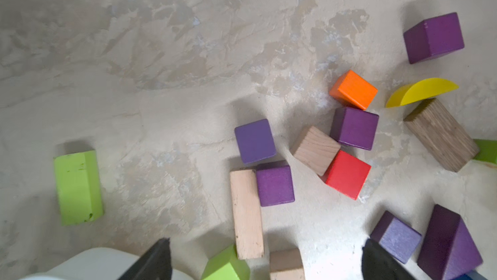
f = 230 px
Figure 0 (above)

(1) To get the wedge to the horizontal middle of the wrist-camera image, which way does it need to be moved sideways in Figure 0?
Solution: left
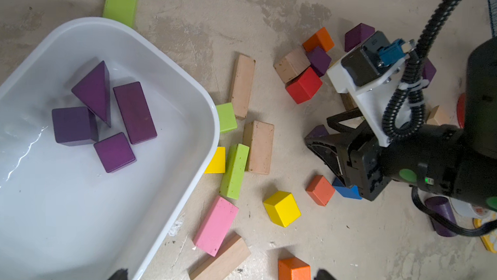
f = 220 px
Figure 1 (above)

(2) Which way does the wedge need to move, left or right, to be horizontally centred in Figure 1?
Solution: right
